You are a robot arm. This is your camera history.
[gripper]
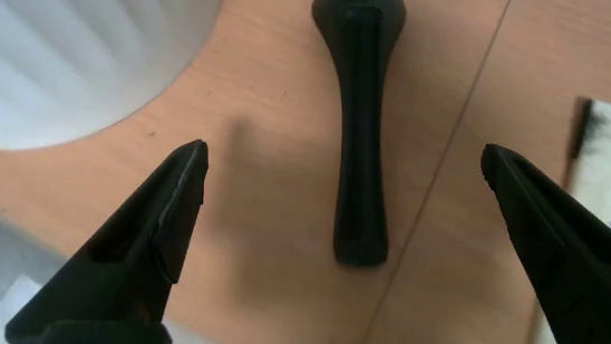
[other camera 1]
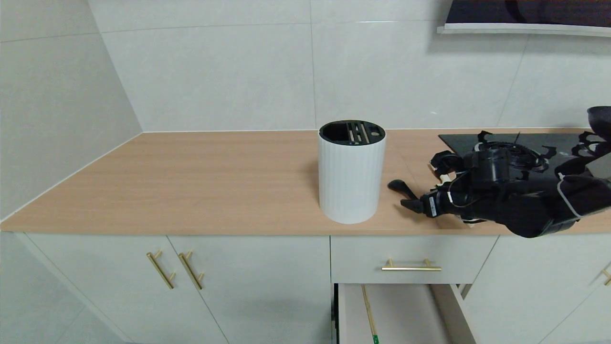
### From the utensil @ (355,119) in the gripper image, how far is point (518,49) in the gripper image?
92 mm

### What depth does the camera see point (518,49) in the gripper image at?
166 mm

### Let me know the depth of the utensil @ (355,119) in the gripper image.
144 mm

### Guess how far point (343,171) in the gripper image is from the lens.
142 mm

